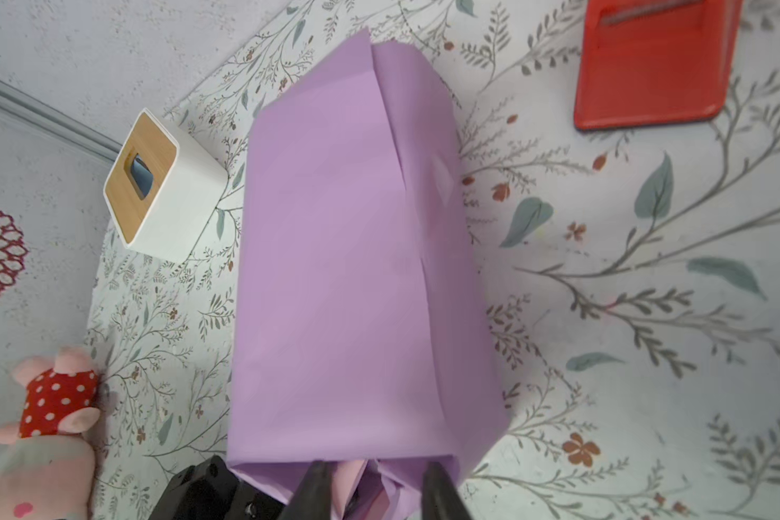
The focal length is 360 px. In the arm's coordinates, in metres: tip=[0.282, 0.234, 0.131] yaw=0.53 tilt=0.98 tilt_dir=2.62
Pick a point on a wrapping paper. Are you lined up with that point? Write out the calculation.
Wrapping paper: at (364, 372)
Going straight down, the gripper lands at: (475, 461)
Gap right in the picture ≈ -0.035 m
Gap up in the picture ≈ 0.033 m
Picture right, in the arm's axes = (cos(yaw), sin(yaw)) = (cos(0.53), sin(0.53)) = (0.863, 0.506)
Picture up, in the arm's axes = (-sin(yaw), cos(yaw)) = (-0.506, 0.863)
Move = gap right · picture right + gap up · picture up = -0.035 · (0.863, 0.506) + 0.033 · (-0.506, 0.863) = (-0.047, 0.011) m
Target = tip + move = (0.282, 0.234) + (-0.047, 0.011) = (0.235, 0.245) m
Distance to move = √((-0.047)² + 0.011²) = 0.048 m
Lined up (within 0.02 m)? 0.048 ≥ 0.02, so no
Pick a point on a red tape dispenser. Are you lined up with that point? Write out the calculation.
Red tape dispenser: at (663, 17)
Going straight down, the gripper lands at: (475, 461)
Gap right in the picture ≈ 0.094 m
Gap up in the picture ≈ 0.150 m
Picture right, in the arm's axes = (cos(yaw), sin(yaw)) = (cos(0.53), sin(0.53)) = (0.863, 0.506)
Picture up, in the arm's axes = (-sin(yaw), cos(yaw)) = (-0.506, 0.863)
Move = gap right · picture right + gap up · picture up = 0.094 · (0.863, 0.506) + 0.150 · (-0.506, 0.863) = (0.005, 0.177) m
Target = tip + move = (0.282, 0.234) + (0.005, 0.177) = (0.287, 0.411) m
Distance to move = √(0.005² + 0.177²) = 0.177 m
Lined up (within 0.02 m)? 0.177 ≥ 0.02, so no
